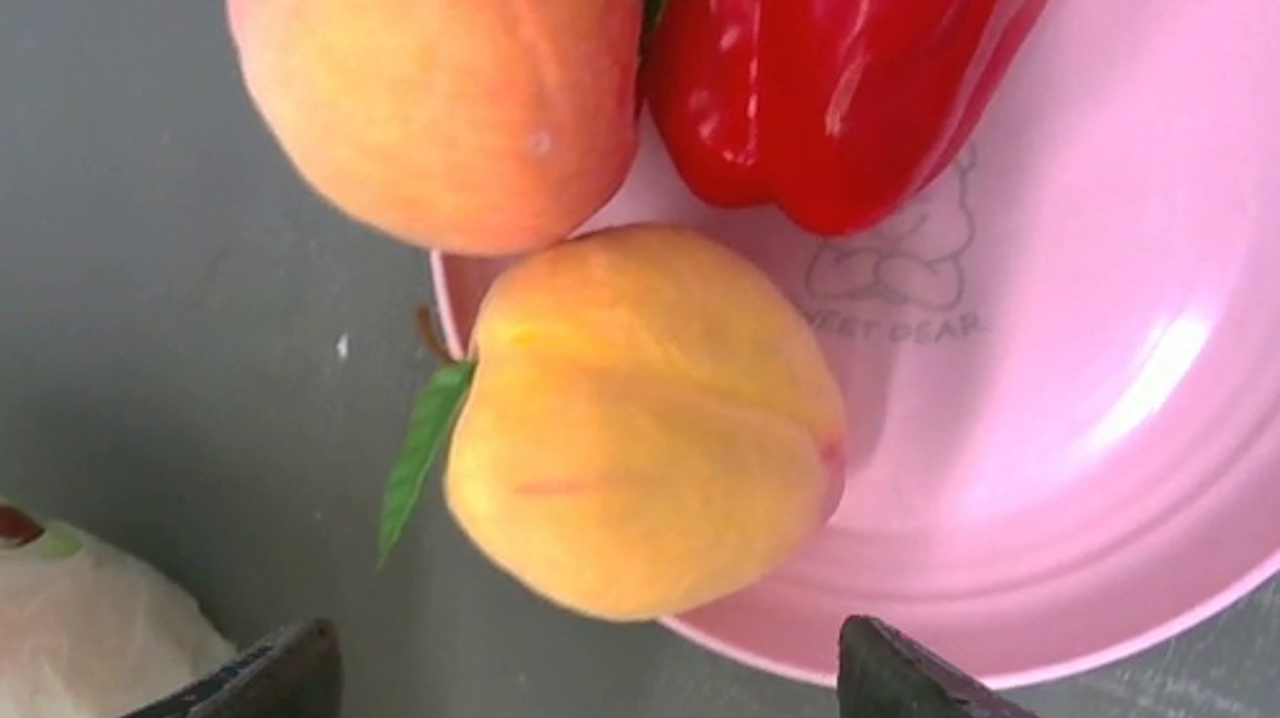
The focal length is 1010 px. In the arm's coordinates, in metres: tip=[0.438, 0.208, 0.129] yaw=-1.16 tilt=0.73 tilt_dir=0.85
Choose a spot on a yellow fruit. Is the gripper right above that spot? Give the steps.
Yellow fruit: pixel (647, 423)
Spot straight below the gripper: (655, 578)
Gap right in the image: about -0.001 m
Gap up in the image: about 0.028 m
Image right, in the arm's axes = (cos(yaw), sin(yaw)) = (cos(-1.16), sin(-1.16)) = (0.399, -0.917)
Image up, in the arm's axes = (-sin(yaw), cos(yaw)) = (0.917, 0.399)
Move = gap right * image right + gap up * image up = -0.001 * (0.399, -0.917) + 0.028 * (0.917, 0.399) = (0.025, 0.012) m
Goal = tip + move = (0.438, 0.208) + (0.025, 0.012) = (0.463, 0.220) m
Distance to move = sqrt(0.025^2 + 0.012^2) = 0.028 m
Lined up (within 0.02 m)? 0.028 >= 0.02, so no
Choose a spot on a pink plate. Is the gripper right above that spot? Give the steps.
Pink plate: pixel (1180, 395)
Spot straight below the gripper: (655, 578)
Gap right in the image: about 0.090 m
Gap up in the image: about 0.029 m
Image right, in the arm's axes = (cos(yaw), sin(yaw)) = (cos(-1.16), sin(-1.16)) = (0.399, -0.917)
Image up, in the arm's axes = (-sin(yaw), cos(yaw)) = (0.917, 0.399)
Move = gap right * image right + gap up * image up = 0.090 * (0.399, -0.917) + 0.029 * (0.917, 0.399) = (0.063, -0.071) m
Goal = tip + move = (0.438, 0.208) + (0.063, -0.071) = (0.501, 0.137) m
Distance to move = sqrt(0.063^2 + (-0.071)^2) = 0.095 m
Lined up (within 0.02 m)? 0.095 >= 0.02, so no
